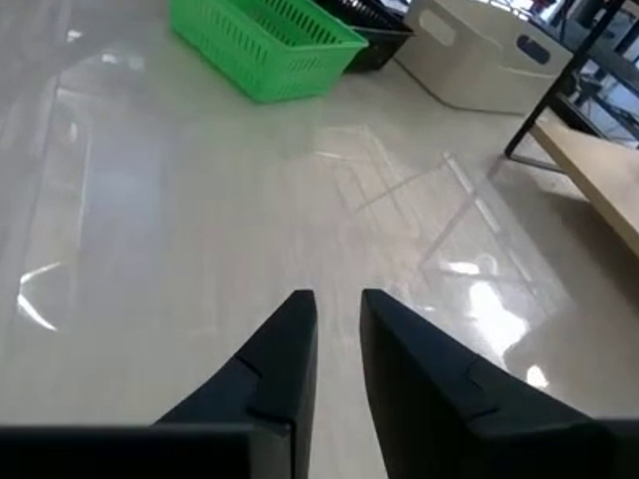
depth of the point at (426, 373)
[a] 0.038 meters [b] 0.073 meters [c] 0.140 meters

b

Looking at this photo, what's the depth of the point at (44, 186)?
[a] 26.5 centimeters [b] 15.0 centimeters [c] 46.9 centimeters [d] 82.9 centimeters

a

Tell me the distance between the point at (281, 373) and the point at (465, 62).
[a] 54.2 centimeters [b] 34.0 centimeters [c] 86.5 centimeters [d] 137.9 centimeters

a

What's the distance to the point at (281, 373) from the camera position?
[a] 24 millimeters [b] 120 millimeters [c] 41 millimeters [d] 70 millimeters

d

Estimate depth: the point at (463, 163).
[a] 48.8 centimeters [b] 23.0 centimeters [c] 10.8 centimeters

a

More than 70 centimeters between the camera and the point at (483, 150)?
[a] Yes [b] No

b

